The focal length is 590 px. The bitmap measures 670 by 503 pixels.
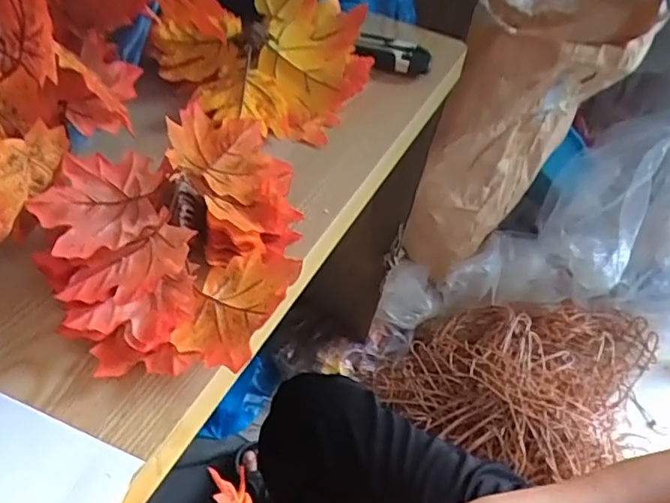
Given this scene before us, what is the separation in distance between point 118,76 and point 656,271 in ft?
3.82

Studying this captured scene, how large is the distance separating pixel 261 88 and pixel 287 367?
2.357 ft

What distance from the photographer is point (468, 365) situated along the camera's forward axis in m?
1.08

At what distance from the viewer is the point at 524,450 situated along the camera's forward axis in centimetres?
102.3

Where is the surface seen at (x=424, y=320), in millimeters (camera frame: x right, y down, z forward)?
(185, 144, 1218)

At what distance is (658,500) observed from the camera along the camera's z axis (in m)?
0.33

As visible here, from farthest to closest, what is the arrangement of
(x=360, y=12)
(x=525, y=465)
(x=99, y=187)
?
1. (x=525, y=465)
2. (x=360, y=12)
3. (x=99, y=187)

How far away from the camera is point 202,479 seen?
1.00m

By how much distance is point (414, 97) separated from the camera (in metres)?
0.62

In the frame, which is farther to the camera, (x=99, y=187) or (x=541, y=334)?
(x=541, y=334)

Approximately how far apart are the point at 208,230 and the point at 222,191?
30mm

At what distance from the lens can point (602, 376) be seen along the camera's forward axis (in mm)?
1115

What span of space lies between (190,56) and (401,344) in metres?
0.81

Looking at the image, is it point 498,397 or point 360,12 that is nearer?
point 360,12

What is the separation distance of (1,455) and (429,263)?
3.365 ft

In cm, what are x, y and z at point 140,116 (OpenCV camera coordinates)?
(-17.3, -12.0, 52.4)

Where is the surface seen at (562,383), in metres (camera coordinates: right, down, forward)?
(0.421, 0.244, 1.086)

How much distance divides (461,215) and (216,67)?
670mm

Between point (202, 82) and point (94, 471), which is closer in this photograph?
point (94, 471)

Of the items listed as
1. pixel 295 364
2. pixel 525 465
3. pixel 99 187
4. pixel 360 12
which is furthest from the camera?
pixel 295 364

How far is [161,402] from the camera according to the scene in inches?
13.80

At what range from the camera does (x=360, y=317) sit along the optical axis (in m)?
1.12

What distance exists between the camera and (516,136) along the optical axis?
984 mm
